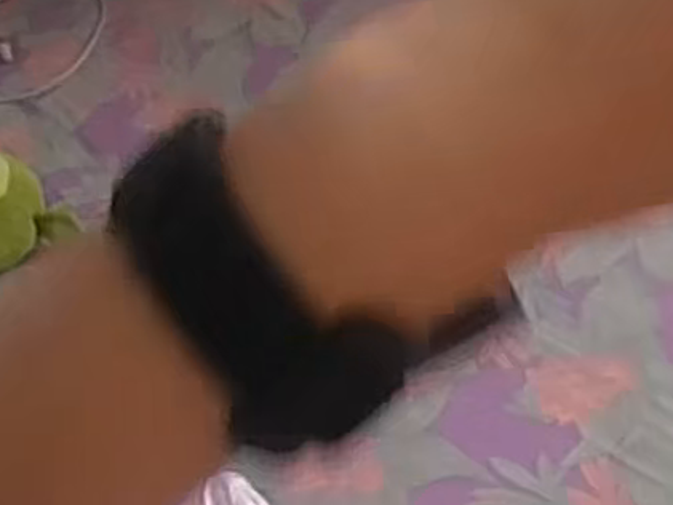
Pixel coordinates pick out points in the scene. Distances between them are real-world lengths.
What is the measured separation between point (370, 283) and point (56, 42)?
4.219 ft

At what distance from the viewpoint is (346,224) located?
17.6 cm

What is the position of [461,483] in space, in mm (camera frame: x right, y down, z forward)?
(103, 193, 926)

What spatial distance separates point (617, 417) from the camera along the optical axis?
37.87 inches

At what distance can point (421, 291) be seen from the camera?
0.607 feet

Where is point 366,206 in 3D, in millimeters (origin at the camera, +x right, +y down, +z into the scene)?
(5, -8, 176)

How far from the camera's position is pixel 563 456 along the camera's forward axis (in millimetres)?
943

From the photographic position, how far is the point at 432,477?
92.5cm

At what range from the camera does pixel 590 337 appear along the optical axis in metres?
1.02

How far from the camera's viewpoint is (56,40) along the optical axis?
1378mm

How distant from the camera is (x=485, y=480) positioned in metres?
0.93

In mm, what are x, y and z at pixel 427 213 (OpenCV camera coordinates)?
(15, -7, 180)

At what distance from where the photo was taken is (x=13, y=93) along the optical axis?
132.4 centimetres
